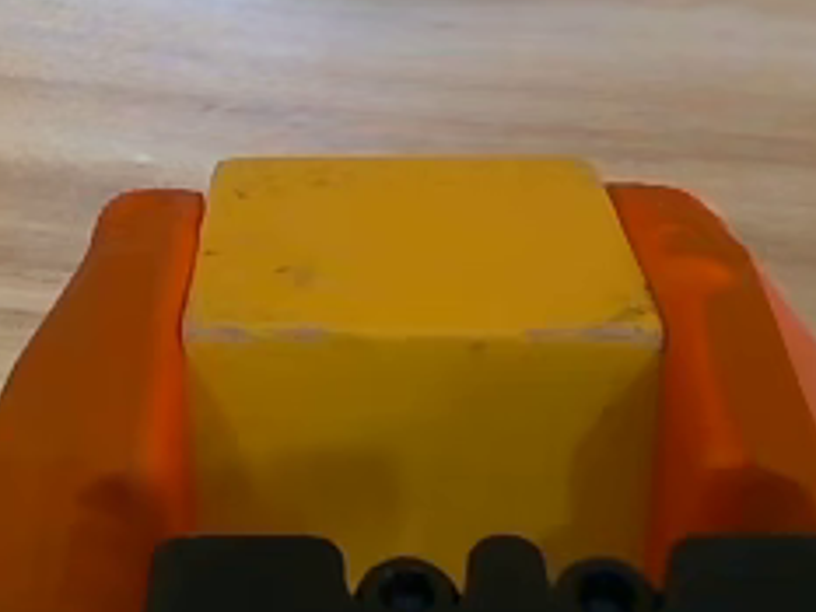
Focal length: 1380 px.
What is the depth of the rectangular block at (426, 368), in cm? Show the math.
Real size: about 3.8 cm
Edge pixels: (190, 368), (656, 368)
Apparent size = 656 - 190 = 466 px
Distance = focal length * real size / apparent size = 1380 * 3.8 / 466 = 11.3 cm
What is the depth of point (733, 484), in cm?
9.8
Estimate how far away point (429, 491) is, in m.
0.118
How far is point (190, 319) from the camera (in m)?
0.114
